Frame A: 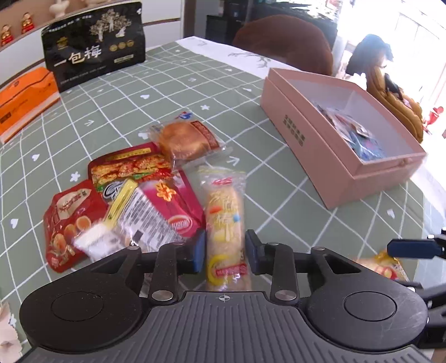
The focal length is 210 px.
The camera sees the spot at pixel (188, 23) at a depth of 238.3 cm.
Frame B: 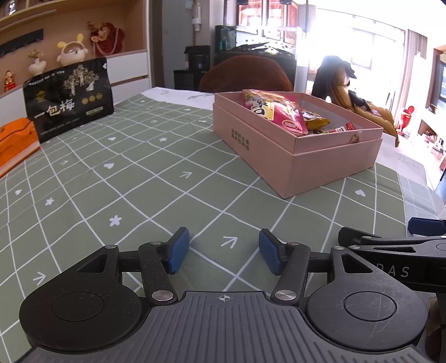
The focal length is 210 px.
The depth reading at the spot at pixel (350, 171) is 24.3 cm.
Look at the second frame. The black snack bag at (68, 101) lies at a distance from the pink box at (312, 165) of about 53.1 cm.
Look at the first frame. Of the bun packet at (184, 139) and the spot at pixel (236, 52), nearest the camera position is the bun packet at (184, 139).
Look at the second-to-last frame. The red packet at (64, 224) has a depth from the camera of 14.2 cm.
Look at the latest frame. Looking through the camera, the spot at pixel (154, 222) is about 18.1 cm away.
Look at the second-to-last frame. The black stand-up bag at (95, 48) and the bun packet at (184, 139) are 35.9 cm apart.
